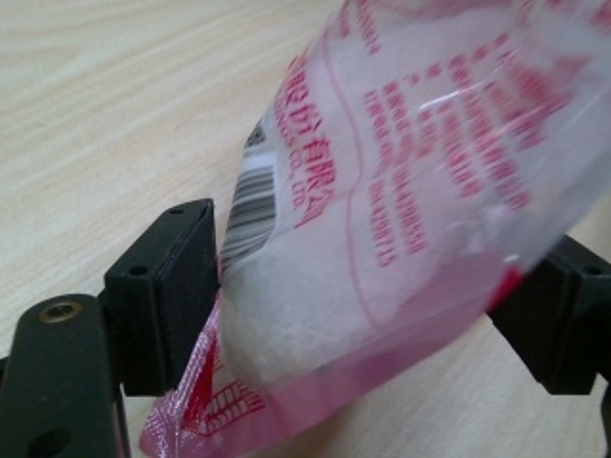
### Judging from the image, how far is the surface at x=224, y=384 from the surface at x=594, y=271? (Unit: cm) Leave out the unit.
7.9

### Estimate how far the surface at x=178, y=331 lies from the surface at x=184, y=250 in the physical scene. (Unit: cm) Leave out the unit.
1.5

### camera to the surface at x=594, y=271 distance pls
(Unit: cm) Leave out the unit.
6.4

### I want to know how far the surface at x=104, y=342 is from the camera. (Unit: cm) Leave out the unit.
6.1

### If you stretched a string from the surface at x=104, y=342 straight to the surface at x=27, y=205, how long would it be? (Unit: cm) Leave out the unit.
9.4

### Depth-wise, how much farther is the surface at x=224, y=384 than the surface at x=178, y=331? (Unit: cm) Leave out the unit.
2.2

